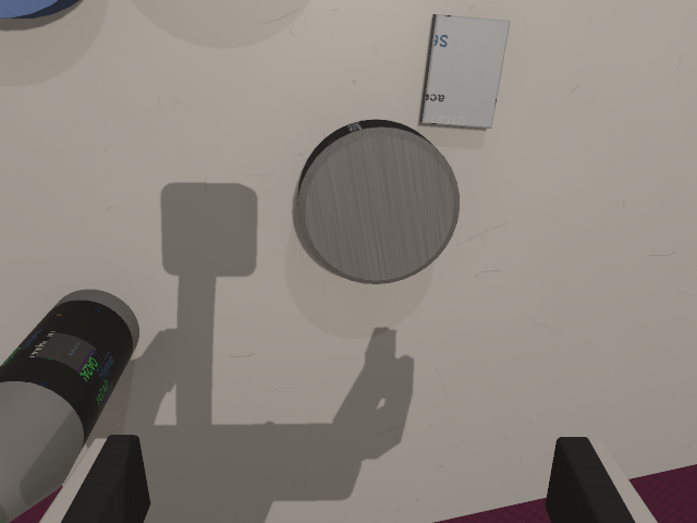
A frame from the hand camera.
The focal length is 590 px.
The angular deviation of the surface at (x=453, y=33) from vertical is 90 deg.
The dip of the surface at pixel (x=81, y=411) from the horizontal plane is 90 deg.
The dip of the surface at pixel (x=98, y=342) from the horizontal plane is 90 deg.
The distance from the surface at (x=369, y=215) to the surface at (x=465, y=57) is 3.7 inches.
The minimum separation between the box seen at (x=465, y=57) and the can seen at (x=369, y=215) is 0.2 inches.
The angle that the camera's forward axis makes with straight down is 22 deg.
